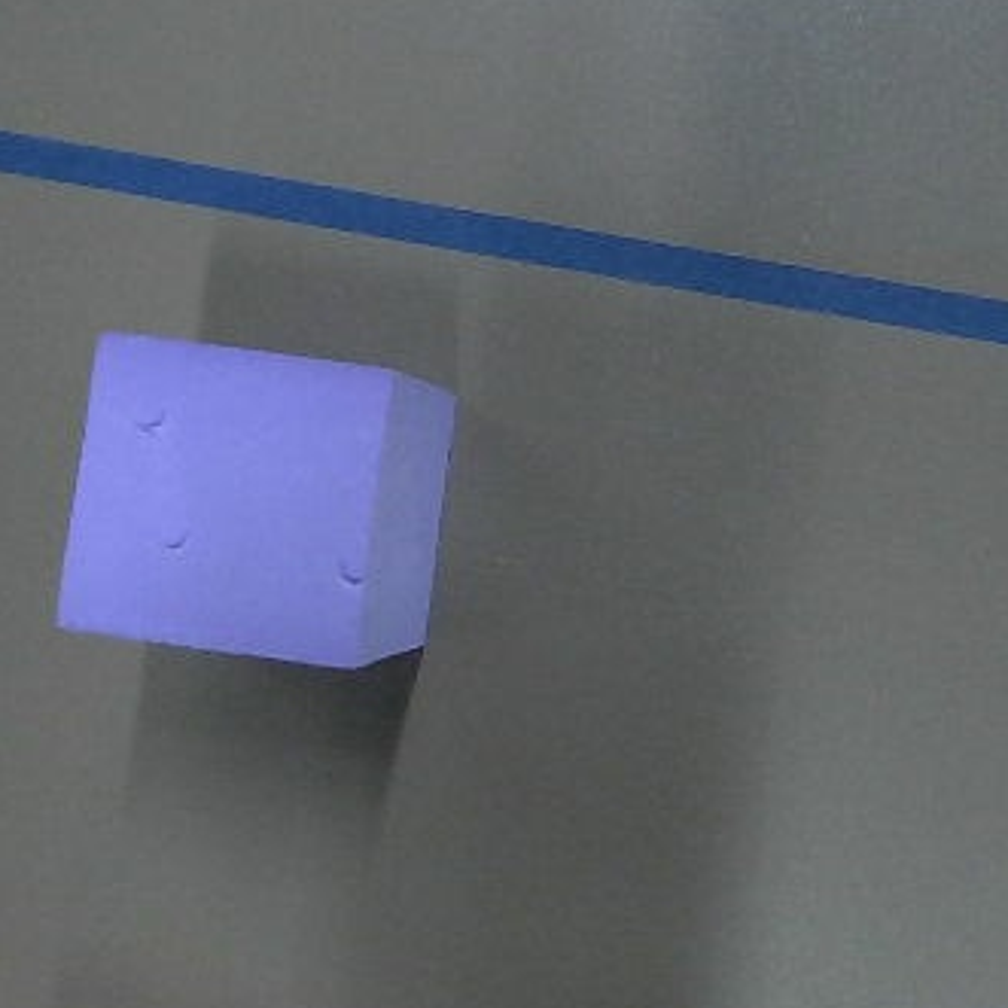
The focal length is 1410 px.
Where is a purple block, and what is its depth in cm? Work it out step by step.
Location: (257, 507)
Edge pixels: (237, 650), (279, 355)
Span in the image = sqrt((279 - 237)^2 + (650 - 355)^2) = 298 px
Physical span: about 5.9 cm
Depth = focal length * physical span / span in the image = 1410 * 5.9 / 298 = 27.9 cm
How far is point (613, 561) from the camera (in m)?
0.335
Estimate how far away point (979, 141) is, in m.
0.333
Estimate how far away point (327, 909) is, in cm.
33.6
